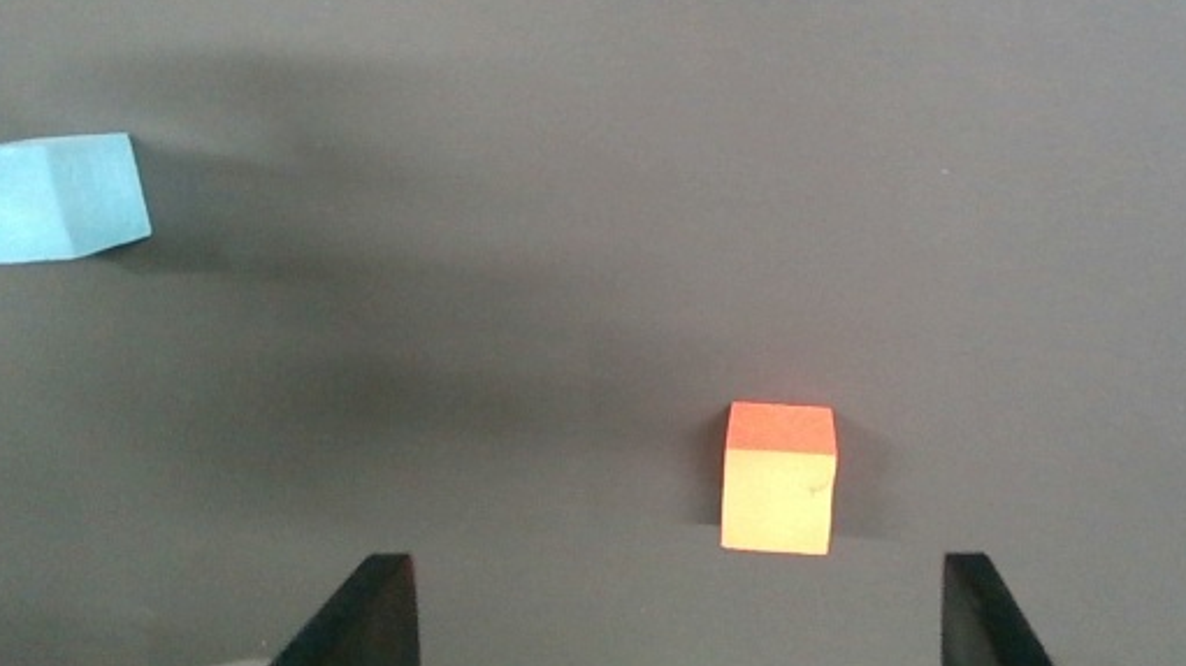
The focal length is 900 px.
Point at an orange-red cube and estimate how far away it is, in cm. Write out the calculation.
Pixel: (778, 476)
Edges: (774, 553), (784, 405)
Apparent span = √((784 − 774)² + (553 − 405)²) = 148 px
Real span ≈ 8.4 cm
Depth = focal length × real span / apparent span = 900 × 8.4 / 148 = 51.1 cm
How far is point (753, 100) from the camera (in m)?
0.496
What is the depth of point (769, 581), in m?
0.576
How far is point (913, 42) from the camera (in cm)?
48.3
